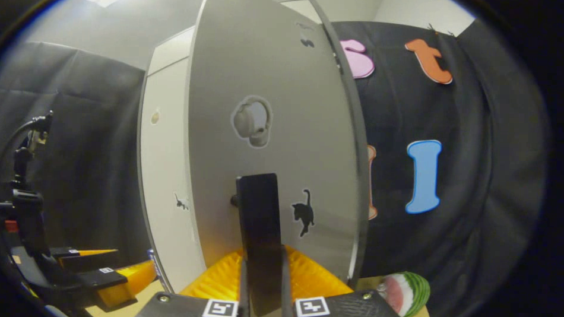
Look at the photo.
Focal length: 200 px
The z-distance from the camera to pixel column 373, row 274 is 601 mm.
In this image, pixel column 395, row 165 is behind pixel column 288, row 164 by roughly 391 mm.
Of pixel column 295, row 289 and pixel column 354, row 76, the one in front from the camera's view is pixel column 295, row 289.
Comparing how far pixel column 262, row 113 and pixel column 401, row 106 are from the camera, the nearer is pixel column 262, row 113.
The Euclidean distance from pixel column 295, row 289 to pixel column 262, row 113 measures 155 mm.
